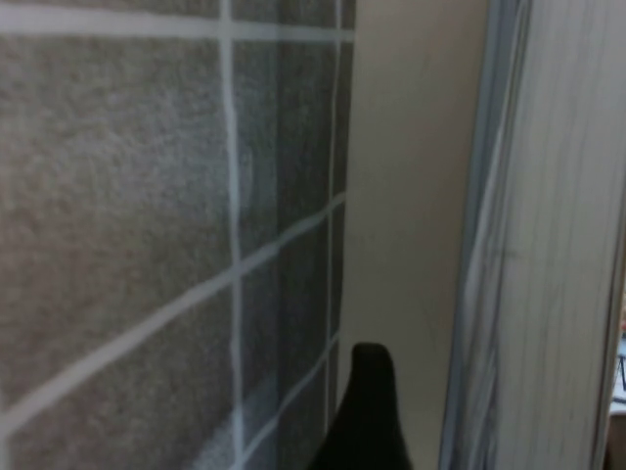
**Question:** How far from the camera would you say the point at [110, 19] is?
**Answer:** Approximately 6.5 cm

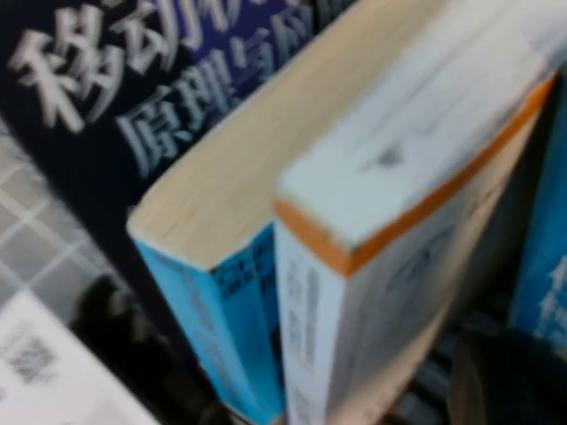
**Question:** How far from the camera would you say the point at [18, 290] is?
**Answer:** Approximately 37.5 cm

